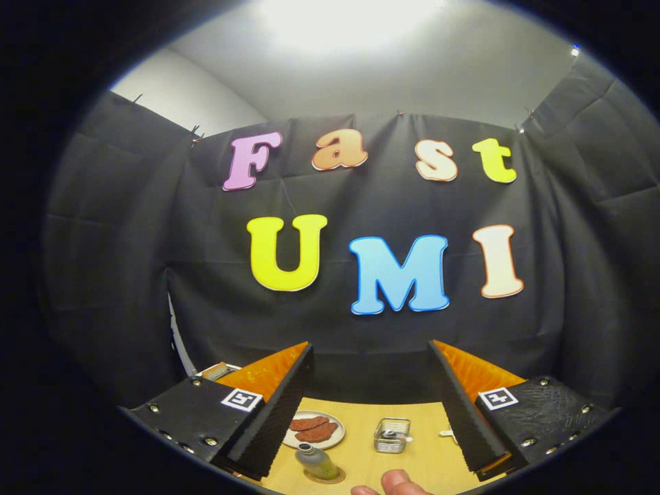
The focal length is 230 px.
**Question:** Please report the distance between the lens and pixel (485, 149). I need it in centimeters. Number only.
**Answer:** 70

**Question:** Pixel (238, 214) closer than 200 cm to the lens? Yes or no?
**Answer:** yes

**Question:** What depth would a depth sensor at the camera report for pixel (285, 108) in centimeters? Number only.
**Answer:** 168

**Question:** I need to know if pixel (439, 156) is closer than 56 cm to the camera. Yes or no?
**Answer:** no

**Question:** How much distance separates the camera from pixel (493, 117) in centimeters? Number only.
**Answer:** 110

**Question:** How far away does pixel (337, 216) sit from the point where this was shot in centimeters? Number only.
**Answer:** 75

**Question:** Pixel (189, 262) closer than 200 cm to the lens? Yes or no?
**Answer:** yes

